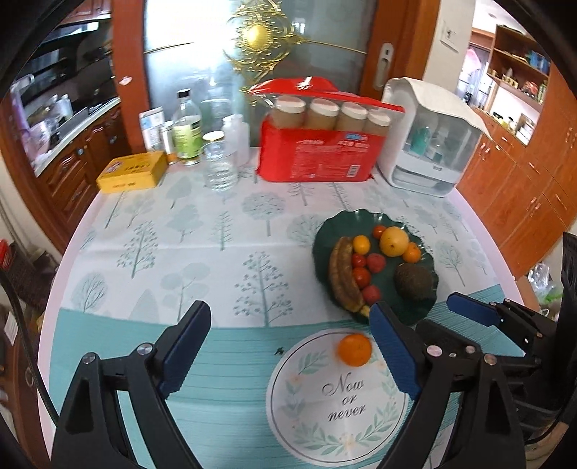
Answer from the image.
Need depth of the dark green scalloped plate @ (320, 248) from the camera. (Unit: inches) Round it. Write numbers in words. fourteen inches
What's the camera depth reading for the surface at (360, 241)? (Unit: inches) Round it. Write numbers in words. fourteen inches
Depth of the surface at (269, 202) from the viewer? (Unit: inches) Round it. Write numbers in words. eighteen inches
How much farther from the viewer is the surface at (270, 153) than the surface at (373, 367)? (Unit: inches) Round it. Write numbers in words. six inches
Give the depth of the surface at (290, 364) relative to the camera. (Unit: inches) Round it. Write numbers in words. ten inches
